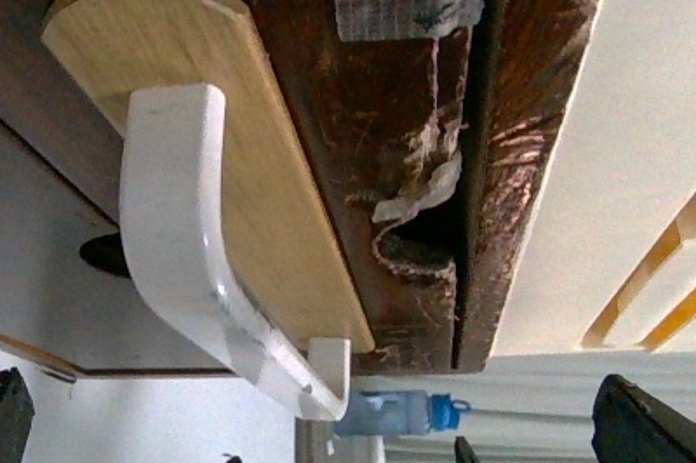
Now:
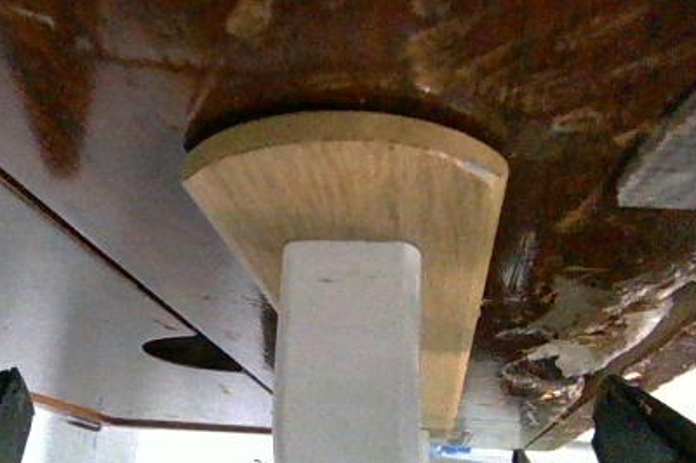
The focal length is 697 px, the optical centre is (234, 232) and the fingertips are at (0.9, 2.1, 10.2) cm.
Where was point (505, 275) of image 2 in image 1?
[311, 126]
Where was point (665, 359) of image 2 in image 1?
[490, 224]
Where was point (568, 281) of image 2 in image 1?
[361, 129]
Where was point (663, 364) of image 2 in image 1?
[491, 229]
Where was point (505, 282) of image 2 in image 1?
[315, 135]
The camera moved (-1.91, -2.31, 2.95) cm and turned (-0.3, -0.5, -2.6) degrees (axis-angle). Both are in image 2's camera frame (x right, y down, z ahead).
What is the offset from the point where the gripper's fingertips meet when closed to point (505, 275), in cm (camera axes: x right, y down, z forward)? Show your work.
Match in image 1: (311, 126)
Lens distortion: small
With the camera's turn undone = (311, 126) rotated by (0.3, 0.5, 2.6) degrees = (322, 126)
Parallax in x = 322 - 505 = -183 px
Pixels from centre = 322 - 234 = 88 px
Depth = (focal length * move right - pixels from centre * move ahead) / parallax = (697 * (-1.91) - 88 * 2.95) / (-183) = (-1331.27 - 259.6) / (-183) = -1590.87 / (-183) = 8.7 cm
Right of the camera = (x - centre x) * depth / focal length = (505 - 234) * 8.7 / 697 = 3.4 cm
Down from the camera = (y - centre y) * depth / focal length = (275 - 232) * 8.7 / 697 = 0.5 cm
From the fingertips = (right, down, depth) - fingertips = (3.4, 0.5, 8.7) - (0.9, 2.1, 10.2) = (2.5, -1.6, -1.5) cm
If I closed now, would that point be between the fingertips? no
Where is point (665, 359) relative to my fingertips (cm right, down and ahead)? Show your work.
Match in image 1: (490, 224)
Lens distortion: small
With the camera's turn undone = (490, 224) rotated by (0.3, 0.5, 2.6) degrees = (497, 232)
Parallax in x = 497 - 665 = -168 px
Pixels from centre = 497 - 234 = 263 px
Depth = (focal length * move right - pixels from centre * move ahead) / parallax = (697 * (-1.91) - 263 * 2.95) / (-168) = (-1331.27 - 775.85) / (-168) = -2107.12 / (-168) = 12.5 cm
Right of the camera = (x - centre x) * depth / focal length = (665 - 234) * 12.5 / 697 = 7.7 cm
Down from the camera = (y - centre y) * depth / focal length = (359 - 232) * 12.5 / 697 = 2.3 cm
From the fingertips = (right, down, depth) - fingertips = (7.7, 2.3, 12.5) - (0.9, 2.1, 10.2) = (6.8, 0.2, 2.3) cm
If I closed now, would that point be between the fingertips? no
